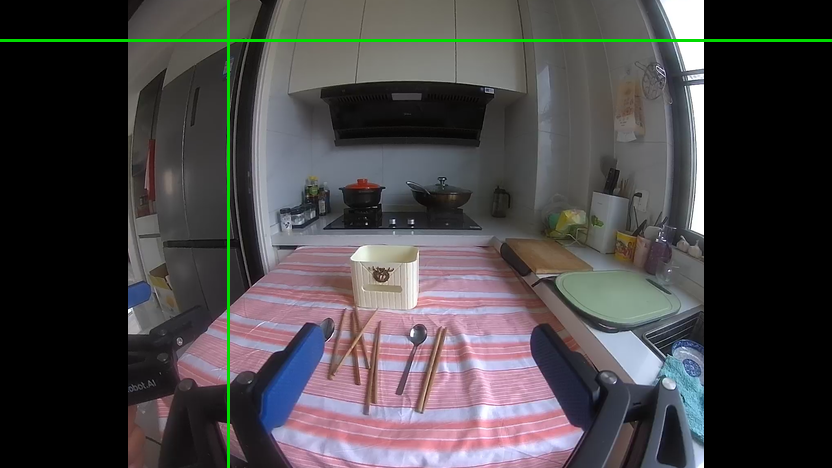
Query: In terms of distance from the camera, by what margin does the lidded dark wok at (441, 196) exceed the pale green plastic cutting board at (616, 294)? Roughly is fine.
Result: by 28 inches
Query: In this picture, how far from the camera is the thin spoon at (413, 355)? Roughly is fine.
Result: The depth is 17 inches.
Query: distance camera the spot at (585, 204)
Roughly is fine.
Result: I'd estimate 36 inches.
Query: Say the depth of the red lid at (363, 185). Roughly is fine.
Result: The camera is 49 inches from the red lid at (363, 185).
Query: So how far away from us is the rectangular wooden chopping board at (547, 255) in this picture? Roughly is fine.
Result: Depth: 29 inches.
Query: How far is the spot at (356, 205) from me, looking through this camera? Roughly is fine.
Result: Maybe 49 inches.
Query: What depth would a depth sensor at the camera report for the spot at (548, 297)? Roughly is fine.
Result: It's roughly 22 inches from the lens.
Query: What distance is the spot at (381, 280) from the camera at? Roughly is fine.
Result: That's 22 inches.
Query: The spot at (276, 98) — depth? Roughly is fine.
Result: 37 inches, roughly.
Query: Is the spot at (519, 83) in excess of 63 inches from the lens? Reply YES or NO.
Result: NO
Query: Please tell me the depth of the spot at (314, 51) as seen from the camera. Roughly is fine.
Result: Maybe 39 inches.
